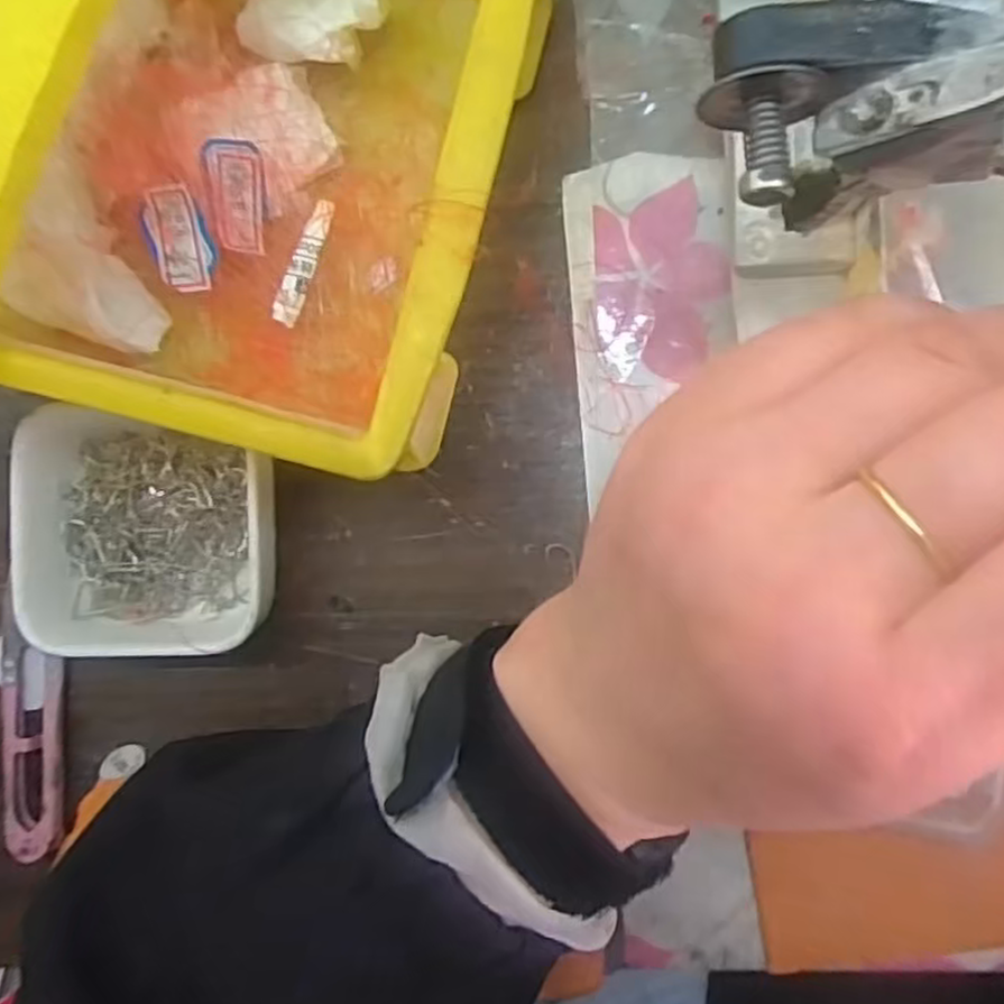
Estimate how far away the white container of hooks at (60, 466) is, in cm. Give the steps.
Edge pixels: (9, 529), (276, 531)
Physical span ≈ 9.0 cm
Apparent span = √((276 - 9)² + (531 - 529)²) = 267 px
Focal length ≈ 840 px
Distance from the camera = focal length × physical span / apparent span = 840 × 9.0 / 267 = 28.3 cm
